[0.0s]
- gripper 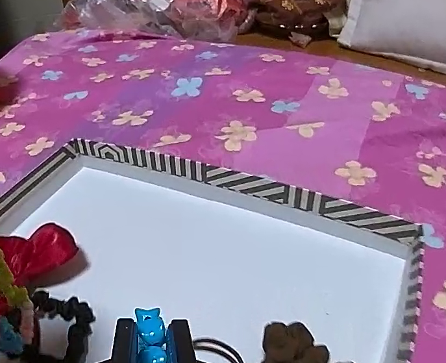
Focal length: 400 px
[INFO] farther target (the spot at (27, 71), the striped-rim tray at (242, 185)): The spot at (27, 71)
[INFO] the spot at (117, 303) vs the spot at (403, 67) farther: The spot at (403, 67)
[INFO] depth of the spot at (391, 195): 363 mm
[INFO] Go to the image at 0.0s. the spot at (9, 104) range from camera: 563 mm
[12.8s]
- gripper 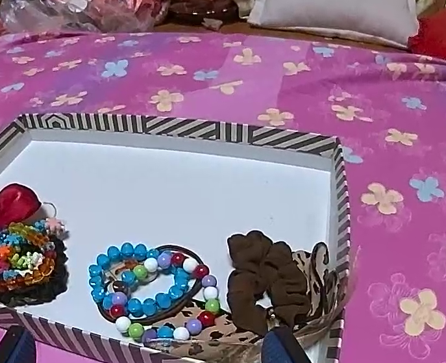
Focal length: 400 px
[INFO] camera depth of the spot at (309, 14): 866 mm
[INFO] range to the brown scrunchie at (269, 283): 228 mm
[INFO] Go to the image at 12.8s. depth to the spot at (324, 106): 484 mm
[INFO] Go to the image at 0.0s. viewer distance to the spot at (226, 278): 282 mm
